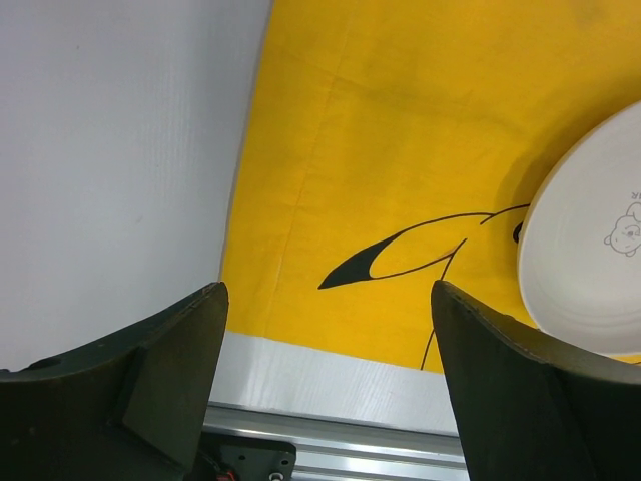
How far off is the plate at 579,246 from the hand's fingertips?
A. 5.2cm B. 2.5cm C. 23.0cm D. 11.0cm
C
